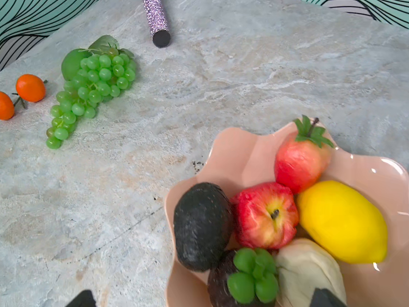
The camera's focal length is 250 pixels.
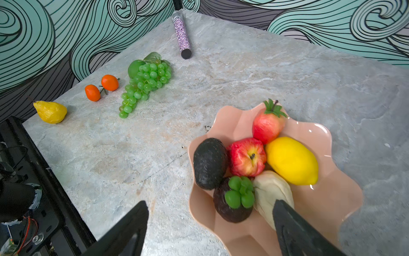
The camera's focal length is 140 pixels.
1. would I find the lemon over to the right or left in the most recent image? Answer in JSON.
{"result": "right"}
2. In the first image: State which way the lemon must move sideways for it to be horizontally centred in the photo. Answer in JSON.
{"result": "left"}
